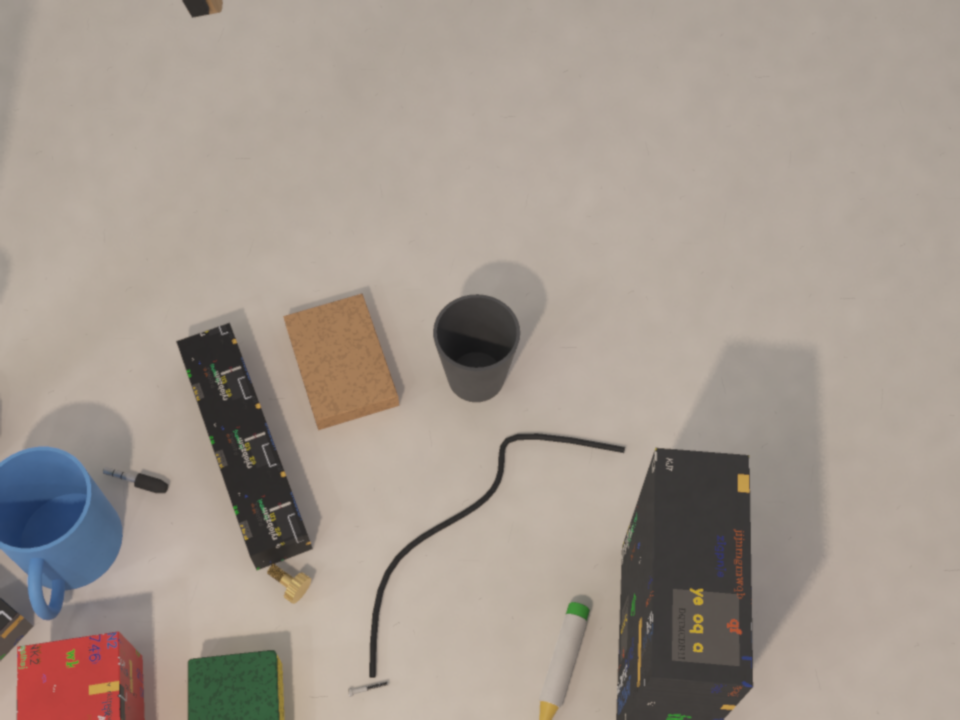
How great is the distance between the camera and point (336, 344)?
1.063 meters

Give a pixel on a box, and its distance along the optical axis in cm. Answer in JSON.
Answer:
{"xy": [341, 361], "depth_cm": 105.5}

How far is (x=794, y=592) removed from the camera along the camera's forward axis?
3.242ft

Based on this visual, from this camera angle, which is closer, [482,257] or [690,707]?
[690,707]

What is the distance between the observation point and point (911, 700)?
950mm

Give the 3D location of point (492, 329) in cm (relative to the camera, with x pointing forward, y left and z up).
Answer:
(104.6, -1.0, 2.6)

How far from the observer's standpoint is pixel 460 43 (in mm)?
1241

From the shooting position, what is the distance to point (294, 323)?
1.072 meters

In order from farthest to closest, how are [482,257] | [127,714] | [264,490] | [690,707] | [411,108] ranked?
[411,108] → [482,257] → [264,490] → [127,714] → [690,707]

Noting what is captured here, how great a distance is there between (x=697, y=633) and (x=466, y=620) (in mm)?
257

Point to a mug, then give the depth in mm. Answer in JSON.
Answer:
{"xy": [46, 515], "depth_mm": 1008}

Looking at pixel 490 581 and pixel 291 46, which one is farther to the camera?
pixel 291 46

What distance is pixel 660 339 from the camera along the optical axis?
1090 mm

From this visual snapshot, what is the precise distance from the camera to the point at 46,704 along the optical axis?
2.857 feet

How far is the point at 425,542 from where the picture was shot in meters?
1.005

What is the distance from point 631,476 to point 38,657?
476mm

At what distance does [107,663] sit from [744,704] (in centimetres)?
47.1

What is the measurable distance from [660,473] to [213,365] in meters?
0.409

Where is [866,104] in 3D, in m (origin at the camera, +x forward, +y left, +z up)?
(1.210, -0.374, 0.247)
